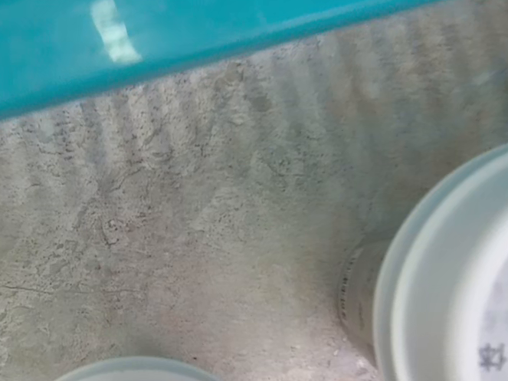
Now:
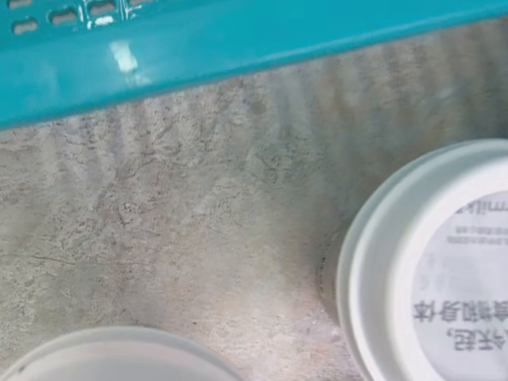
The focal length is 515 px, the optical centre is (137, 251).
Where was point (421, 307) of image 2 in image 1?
[487, 351]
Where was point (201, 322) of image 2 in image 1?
[202, 357]
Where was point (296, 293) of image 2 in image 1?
[313, 320]
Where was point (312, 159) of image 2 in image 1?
[327, 162]
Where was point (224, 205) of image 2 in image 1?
[226, 218]
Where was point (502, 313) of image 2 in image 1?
out of view
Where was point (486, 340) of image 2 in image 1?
out of view
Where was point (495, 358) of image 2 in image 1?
out of view
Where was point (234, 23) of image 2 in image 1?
out of view
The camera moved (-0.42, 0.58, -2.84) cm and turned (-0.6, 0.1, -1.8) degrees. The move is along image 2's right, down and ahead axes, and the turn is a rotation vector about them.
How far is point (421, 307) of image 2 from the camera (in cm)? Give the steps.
In image 1: (487, 351)
Lens distortion: small, but non-square pixels can throw off triangulation
Depth by eye ≈ 12.5 cm
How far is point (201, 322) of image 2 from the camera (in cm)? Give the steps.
In image 1: (202, 357)
Lens distortion: small, but non-square pixels can throw off triangulation
Depth by eye ≈ 19.5 cm
